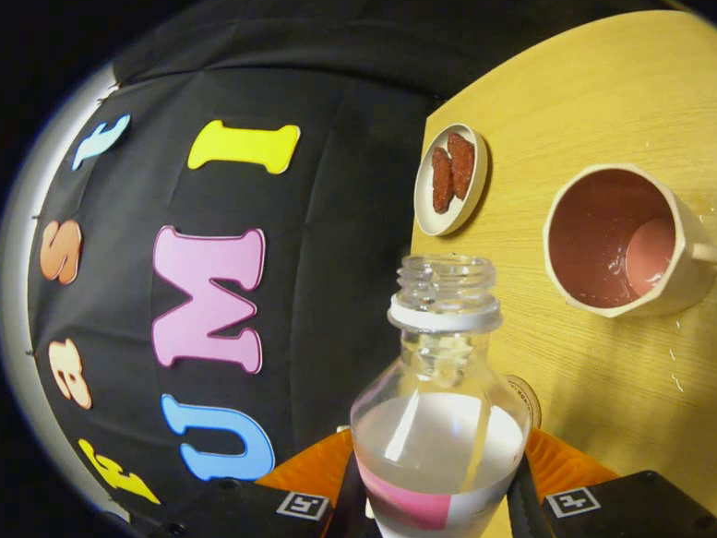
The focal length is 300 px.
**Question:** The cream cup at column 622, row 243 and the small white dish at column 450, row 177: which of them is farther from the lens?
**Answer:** the small white dish

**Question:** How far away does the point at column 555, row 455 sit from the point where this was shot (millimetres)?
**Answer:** 73 mm

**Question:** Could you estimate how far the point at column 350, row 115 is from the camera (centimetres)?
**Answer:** 78.8 cm

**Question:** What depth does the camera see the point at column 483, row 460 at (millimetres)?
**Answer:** 65 mm

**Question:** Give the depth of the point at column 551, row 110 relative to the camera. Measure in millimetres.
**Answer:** 263 mm

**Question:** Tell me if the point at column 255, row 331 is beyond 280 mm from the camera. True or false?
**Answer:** true

